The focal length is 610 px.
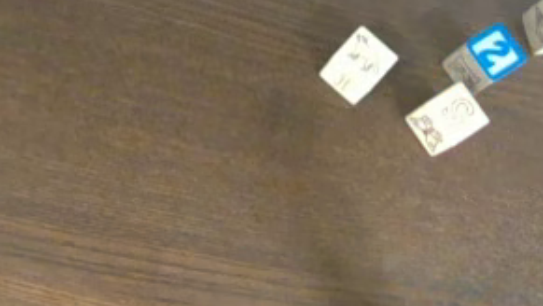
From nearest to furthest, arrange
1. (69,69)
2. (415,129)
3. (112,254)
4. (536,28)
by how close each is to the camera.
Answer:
(112,254) < (69,69) < (415,129) < (536,28)

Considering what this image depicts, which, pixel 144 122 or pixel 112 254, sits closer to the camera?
pixel 112 254

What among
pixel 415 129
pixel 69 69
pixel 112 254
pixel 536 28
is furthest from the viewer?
pixel 536 28

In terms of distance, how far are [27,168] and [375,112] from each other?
0.735ft

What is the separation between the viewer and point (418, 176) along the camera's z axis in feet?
1.322

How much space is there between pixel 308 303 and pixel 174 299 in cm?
8.1

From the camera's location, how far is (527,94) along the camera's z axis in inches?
17.10

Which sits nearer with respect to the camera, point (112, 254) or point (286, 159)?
point (112, 254)

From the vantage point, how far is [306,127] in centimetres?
39.5

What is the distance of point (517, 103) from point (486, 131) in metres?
0.032

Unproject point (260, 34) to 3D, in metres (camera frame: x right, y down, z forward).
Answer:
(-0.009, -0.077, 0.405)

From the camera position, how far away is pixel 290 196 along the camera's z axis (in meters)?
0.381

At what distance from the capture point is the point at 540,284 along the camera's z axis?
0.401 metres

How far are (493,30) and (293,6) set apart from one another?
125 mm

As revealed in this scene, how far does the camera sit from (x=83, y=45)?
378 millimetres

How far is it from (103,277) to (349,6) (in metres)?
0.240

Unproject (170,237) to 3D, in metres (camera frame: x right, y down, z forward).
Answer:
(-0.061, 0.051, 0.359)

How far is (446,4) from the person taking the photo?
0.439 metres

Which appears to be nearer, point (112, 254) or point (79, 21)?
point (112, 254)

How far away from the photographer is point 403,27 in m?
0.428

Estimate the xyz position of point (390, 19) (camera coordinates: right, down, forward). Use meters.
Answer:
(0.078, -0.089, 0.427)

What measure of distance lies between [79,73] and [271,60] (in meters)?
0.123

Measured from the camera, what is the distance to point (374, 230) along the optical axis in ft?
1.271
